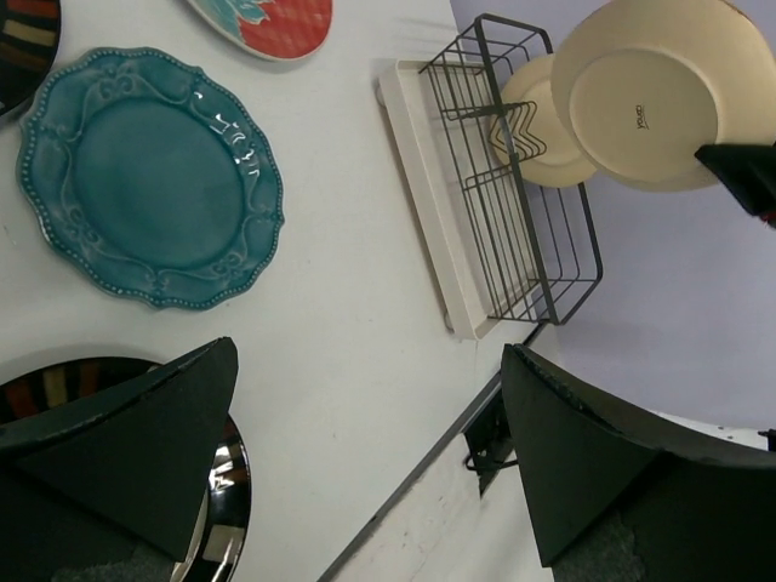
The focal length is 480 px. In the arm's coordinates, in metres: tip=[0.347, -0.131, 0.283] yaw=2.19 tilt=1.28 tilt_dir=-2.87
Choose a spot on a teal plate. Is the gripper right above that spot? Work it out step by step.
Teal plate: at (149, 176)
Where the gripper would land: (96, 378)
Gap right in the picture ~ 0.018 m
Gap up in the picture ~ 0.158 m
Picture right, in the arm's axes = (cos(yaw), sin(yaw)) = (cos(2.19), sin(2.19)) = (-0.580, 0.814)
Picture up, in the arm's axes = (-sin(yaw), cos(yaw)) = (-0.814, -0.580)
Move = gap right * picture right + gap up * picture up = 0.018 * (-0.580, 0.814) + 0.158 * (-0.814, -0.580) = (-0.139, -0.077) m
Target = tip + move = (0.347, -0.131) + (-0.139, -0.077) = (0.208, -0.208) m
Distance to move = sqrt((-0.139)**2 + (-0.077)**2) = 0.159 m
Lined up (within 0.02 m)? 0.159 >= 0.02, so no
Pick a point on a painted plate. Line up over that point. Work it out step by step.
Painted plate: at (30, 23)
Where the gripper would land: (96, 378)
Gap right in the picture ~ -0.073 m
Gap up in the picture ~ 0.224 m
Picture right, in the arm's axes = (cos(yaw), sin(yaw)) = (cos(2.19), sin(2.19)) = (-0.580, 0.814)
Picture up, in the arm's axes = (-sin(yaw), cos(yaw)) = (-0.814, -0.580)
Move = gap right * picture right + gap up * picture up = -0.073 * (-0.580, 0.814) + 0.224 * (-0.814, -0.580) = (-0.140, -0.189) m
Target = tip + move = (0.347, -0.131) + (-0.140, -0.189) = (0.207, -0.320) m
Distance to move = sqrt((-0.140)**2 + (-0.189)**2) = 0.235 m
Already lined up (within 0.02 m)? 0.235 >= 0.02, so no
